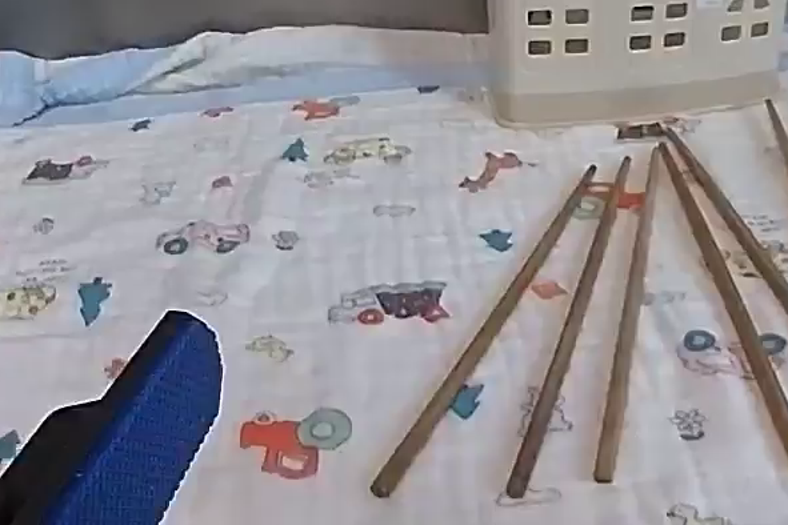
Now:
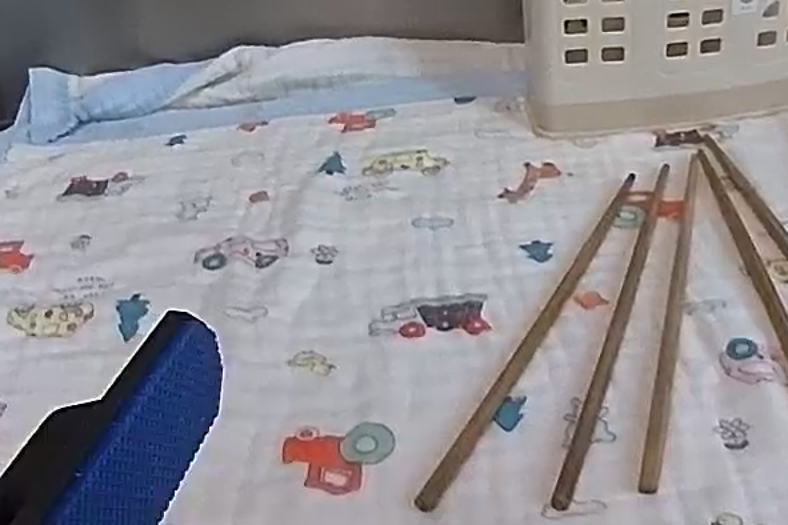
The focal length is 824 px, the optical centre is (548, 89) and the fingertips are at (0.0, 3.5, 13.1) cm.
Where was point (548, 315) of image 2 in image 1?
[506, 304]
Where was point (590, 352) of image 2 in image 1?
[547, 342]
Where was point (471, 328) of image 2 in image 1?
[429, 316]
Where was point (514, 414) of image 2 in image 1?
[471, 402]
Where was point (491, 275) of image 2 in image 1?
[450, 263]
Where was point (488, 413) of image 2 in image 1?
[445, 401]
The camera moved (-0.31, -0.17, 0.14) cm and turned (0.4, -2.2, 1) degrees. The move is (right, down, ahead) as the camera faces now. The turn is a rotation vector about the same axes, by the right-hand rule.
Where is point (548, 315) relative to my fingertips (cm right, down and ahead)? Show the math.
Match in image 1: (506, 304)
Lens distortion: small
Without the rotation = (506, 304) rotated by (-0.4, 2.2, -1) degrees = (541, 310)
Disparity in x = 541 - 548 = -7 px, too small to triangulate
Estimated depth ≈ 35.6 cm
Right of the camera ≈ 0.0 cm
Down from the camera ≈ 10.0 cm
Offset = (right, down, depth) - fingertips = (0.0, 10.0, 35.6) - (0.0, 3.5, 13.1) = (0.0, 6.5, 22.5) cm
Between the fingers? no
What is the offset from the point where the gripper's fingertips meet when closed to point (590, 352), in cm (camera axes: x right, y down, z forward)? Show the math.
Match in image 1: (547, 342)
Lens distortion: small
Without the rotation = (547, 342) rotated by (-0.4, 2.2, -1) degrees = (583, 348)
Disparity in x = 583 - 590 = -7 px, too small to triangulate
Estimated depth ≈ 33.7 cm
Right of the camera ≈ 1.8 cm
Down from the camera ≈ 11.2 cm
Offset = (right, down, depth) - fingertips = (1.8, 11.2, 33.7) - (0.0, 3.5, 13.1) = (1.8, 7.7, 20.6) cm
Between the fingers? no
